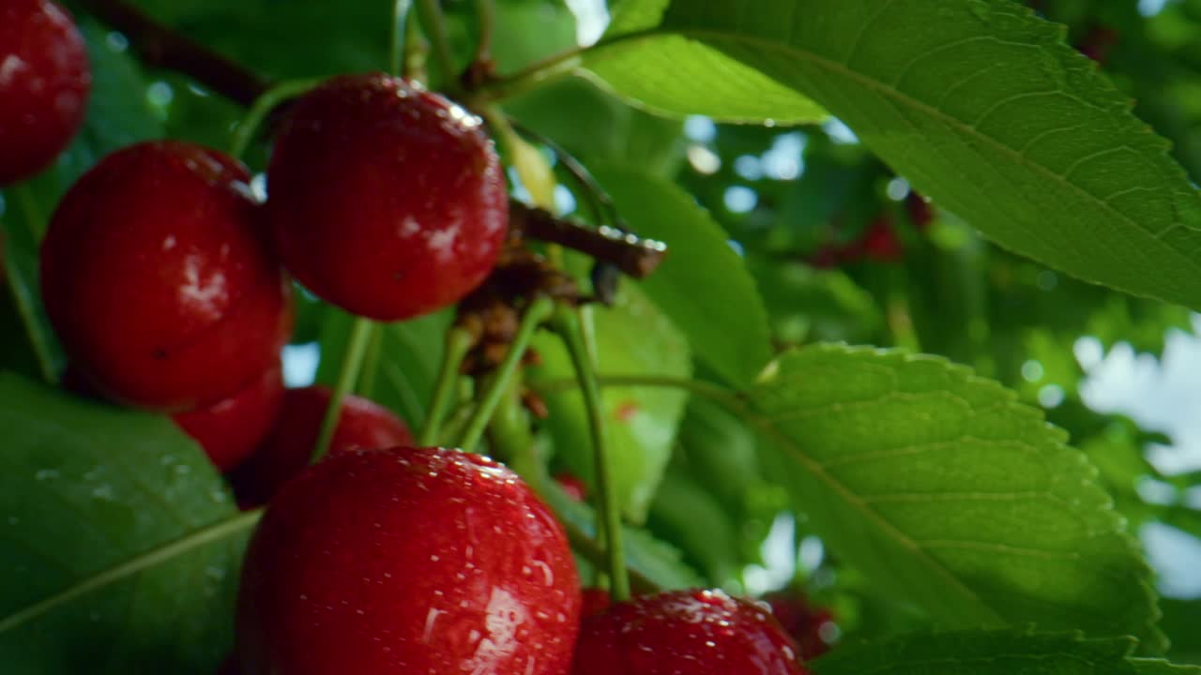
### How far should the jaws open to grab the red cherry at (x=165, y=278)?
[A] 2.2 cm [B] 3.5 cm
[A]

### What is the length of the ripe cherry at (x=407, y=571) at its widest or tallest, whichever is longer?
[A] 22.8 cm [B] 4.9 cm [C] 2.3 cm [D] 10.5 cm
[C]

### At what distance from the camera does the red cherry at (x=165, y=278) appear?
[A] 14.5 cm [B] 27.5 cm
[A]

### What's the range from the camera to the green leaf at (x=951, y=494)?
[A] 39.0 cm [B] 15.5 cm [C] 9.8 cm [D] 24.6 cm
[B]

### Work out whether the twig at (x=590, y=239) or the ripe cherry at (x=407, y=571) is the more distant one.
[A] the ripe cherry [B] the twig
[B]

